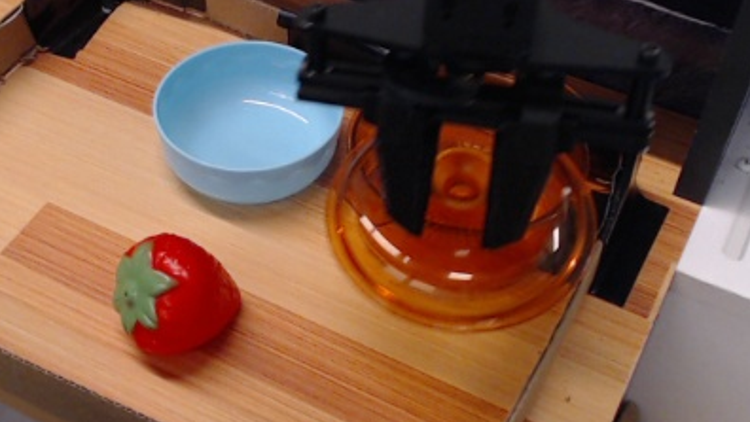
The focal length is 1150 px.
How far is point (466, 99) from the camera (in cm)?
33.0
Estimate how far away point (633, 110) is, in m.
0.320
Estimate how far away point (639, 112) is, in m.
0.322
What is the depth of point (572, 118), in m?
0.324
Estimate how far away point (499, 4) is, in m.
0.303
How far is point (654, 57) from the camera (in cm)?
31.2
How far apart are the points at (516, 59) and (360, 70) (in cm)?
4.9
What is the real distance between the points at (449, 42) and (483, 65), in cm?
1.1
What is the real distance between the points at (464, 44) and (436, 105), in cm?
2.6
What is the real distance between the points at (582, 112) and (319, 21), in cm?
7.8
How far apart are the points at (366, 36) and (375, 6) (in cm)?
1.6
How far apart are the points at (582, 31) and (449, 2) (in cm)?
4.4
